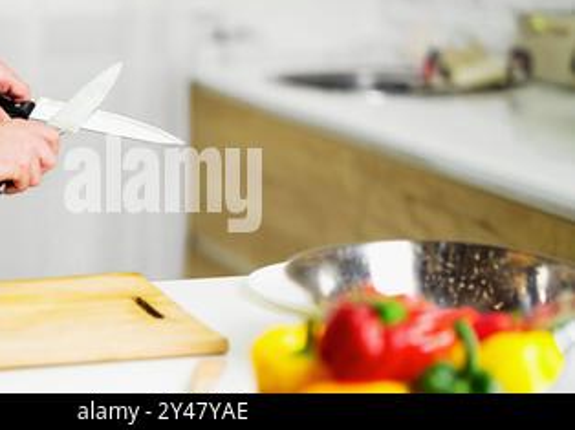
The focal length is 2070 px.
From the image, estimate how long the knife blade at (108,125) really is. In cm, please.
Answer:
~18 cm.
